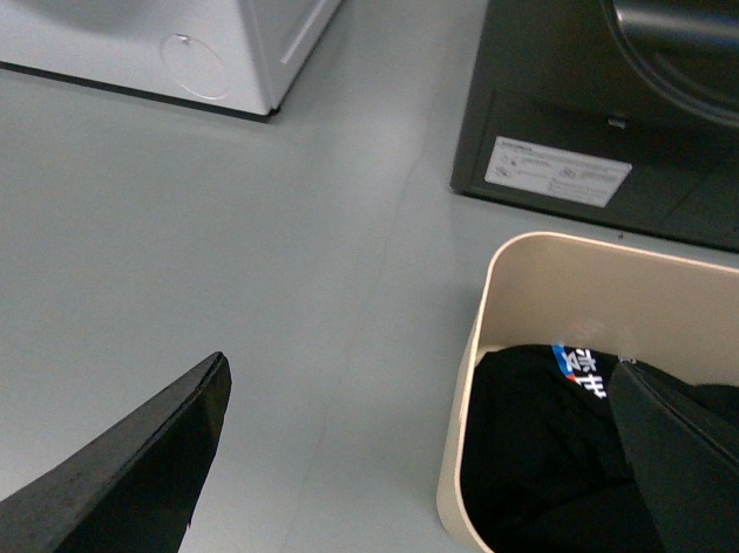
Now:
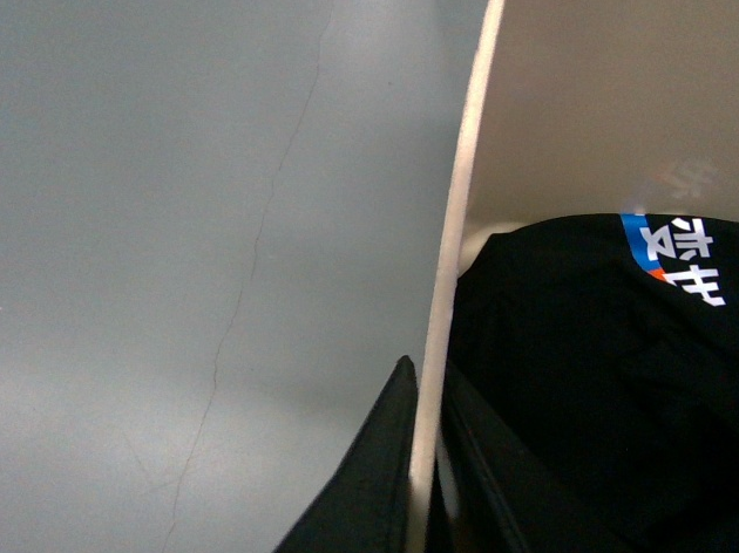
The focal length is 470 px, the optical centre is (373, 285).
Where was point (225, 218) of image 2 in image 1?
[338, 333]
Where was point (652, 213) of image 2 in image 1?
[567, 346]
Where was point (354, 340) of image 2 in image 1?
[410, 404]
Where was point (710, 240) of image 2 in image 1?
[594, 361]
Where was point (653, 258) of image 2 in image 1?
[570, 369]
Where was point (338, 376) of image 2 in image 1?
[401, 424]
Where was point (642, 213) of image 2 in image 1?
[562, 345]
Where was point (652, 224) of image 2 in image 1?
[566, 351]
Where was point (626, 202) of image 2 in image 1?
[555, 339]
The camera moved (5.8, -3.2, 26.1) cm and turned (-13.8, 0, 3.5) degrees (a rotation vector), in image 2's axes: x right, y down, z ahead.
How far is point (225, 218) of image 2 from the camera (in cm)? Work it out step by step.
Match in image 1: (338, 333)
Lens distortion: small
Corrected for the turn = (338, 333) rotated by (13.8, 0, -3.5) degrees = (337, 221)
Parallax in x = 337 − 225 = 112 px
Pixels from centre = 337 − 373 = -36 px
Depth = (focal length × move right − pixels from centre × move ahead) / parallax = (470 × 5.8 − (-36) × 26.1) / 112 = (2726 − (-939.6)) / 112 = 3665.6 / 112 = 32.7 cm
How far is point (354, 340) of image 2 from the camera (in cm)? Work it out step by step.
Match in image 1: (410, 404)
Lens distortion: small
Corrected for the turn = (410, 404) rotated by (13.8, 0, -3.5) degrees = (412, 286)
Parallax in x = 412 − 354 = 58 px
Pixels from centre = 412 − 373 = 39 px
Depth = (focal length × move right − pixels from centre × move ahead) / parallax = (470 × 5.8 − 39 × 26.1) / 58 = (2726 − 1017.9) / 58 = 1708.1 / 58 = 29.4 cm
